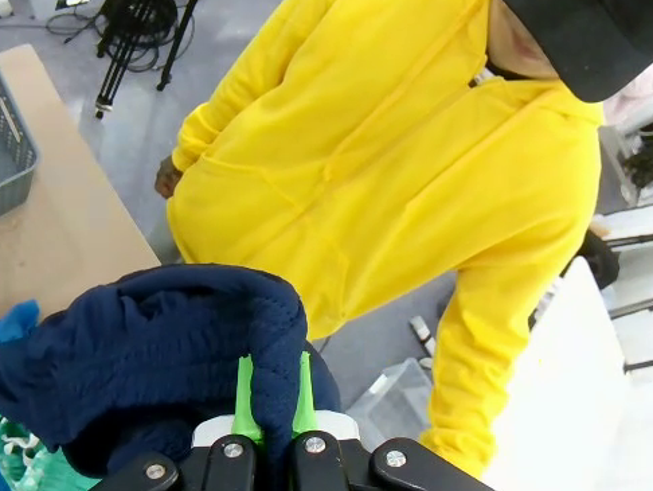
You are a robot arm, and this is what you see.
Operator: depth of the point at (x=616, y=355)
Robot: 1.6 meters
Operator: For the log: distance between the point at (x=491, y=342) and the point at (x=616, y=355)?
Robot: 1.3 meters
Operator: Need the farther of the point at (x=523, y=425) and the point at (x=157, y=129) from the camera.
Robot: the point at (x=157, y=129)
